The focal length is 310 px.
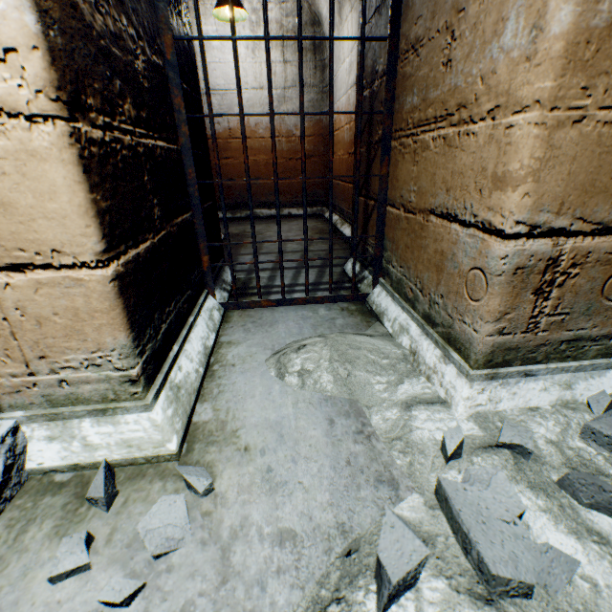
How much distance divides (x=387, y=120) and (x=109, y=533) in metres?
1.95

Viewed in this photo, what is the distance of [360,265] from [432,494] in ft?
5.54

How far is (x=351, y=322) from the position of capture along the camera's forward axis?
1.76 metres

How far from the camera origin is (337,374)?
1.24 metres

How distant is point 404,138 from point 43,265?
4.91 feet

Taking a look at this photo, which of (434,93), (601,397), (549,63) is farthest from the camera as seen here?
(434,93)

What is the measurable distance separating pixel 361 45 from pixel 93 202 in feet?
4.72

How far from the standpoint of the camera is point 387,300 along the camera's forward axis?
5.72 ft

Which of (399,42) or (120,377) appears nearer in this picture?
(120,377)

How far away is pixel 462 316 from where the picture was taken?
1093mm

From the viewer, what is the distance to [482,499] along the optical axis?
752 millimetres

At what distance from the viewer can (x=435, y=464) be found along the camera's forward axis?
0.90 m

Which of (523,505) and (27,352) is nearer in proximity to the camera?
(523,505)

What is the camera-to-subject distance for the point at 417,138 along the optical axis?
1335mm

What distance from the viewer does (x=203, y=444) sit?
1013mm

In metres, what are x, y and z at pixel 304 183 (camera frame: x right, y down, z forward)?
(-0.01, -0.67, 1.68)

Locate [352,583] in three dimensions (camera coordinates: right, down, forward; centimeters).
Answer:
(10, 57, 63)

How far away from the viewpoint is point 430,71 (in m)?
1.19

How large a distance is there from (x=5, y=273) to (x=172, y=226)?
655 mm

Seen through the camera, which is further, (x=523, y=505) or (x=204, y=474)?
(x=204, y=474)

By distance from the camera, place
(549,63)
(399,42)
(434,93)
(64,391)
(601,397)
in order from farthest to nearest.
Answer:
1. (399,42)
2. (434,93)
3. (601,397)
4. (64,391)
5. (549,63)

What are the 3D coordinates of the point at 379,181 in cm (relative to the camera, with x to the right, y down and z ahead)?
(40, -69, 168)

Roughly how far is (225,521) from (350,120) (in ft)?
12.9
